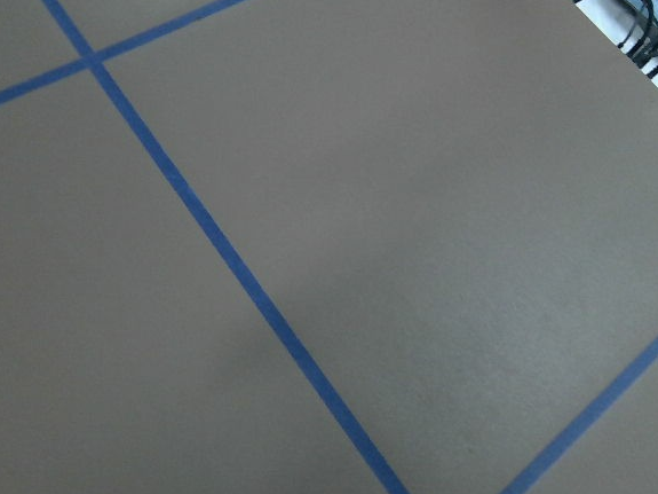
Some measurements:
Operator: Is the surface at 74,479 less than 7 inches away from where the picture was taken?
Robot: nope
Operator: Camera distance of the surface at 50,75?
Robot: 14.3 inches
Operator: Is the surface at 72,353 less than 5.9 inches from the camera?
Robot: nope
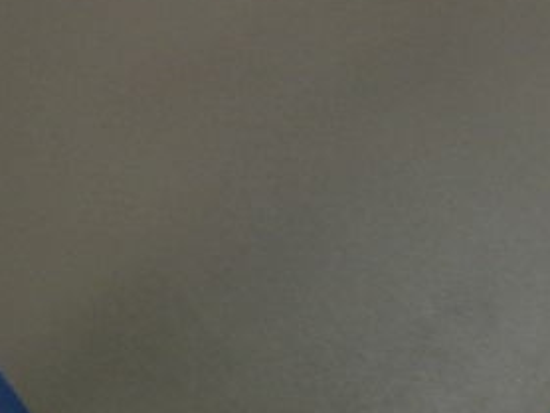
Operator: Is the surface at 145,196 less than 27 inches away from where the picture was taken?
Robot: yep
Operator: Camera distance of the surface at 143,356?
Robot: 13.6 inches
Operator: Is the surface at 232,119 less than 10 inches from the camera?
Robot: nope
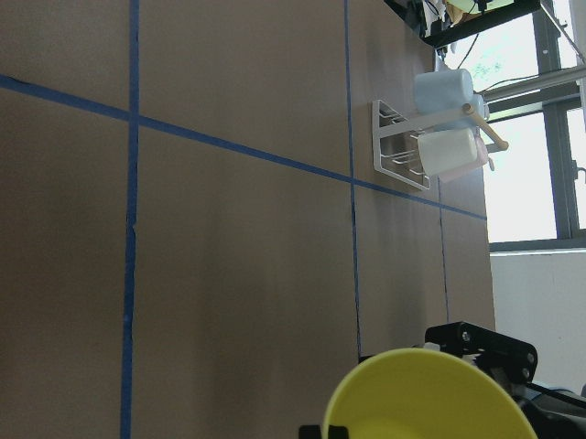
Operator: Is the surface at 472,216 less than 100 inches away from where the picture was taken?
Robot: yep
Operator: Camera distance of the surface at 390,80?
Robot: 33.9 inches
Operator: Is the surface at 301,137 less than 10 inches from the camera?
Robot: nope
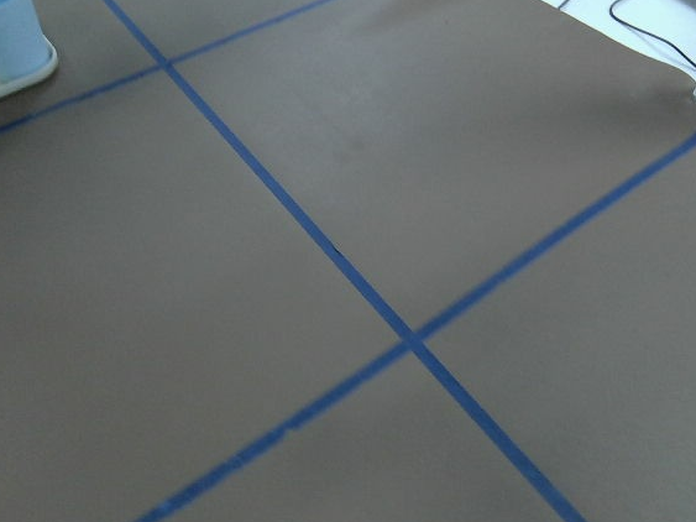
Operator: Is the surface at 262,146 less than 26 inches away from where the picture was taken?
Robot: yep
Operator: Camera distance of the surface at 50,314?
Robot: 16.2 inches
Operator: Is the surface at 199,163 less than 10 inches from the camera?
Robot: nope
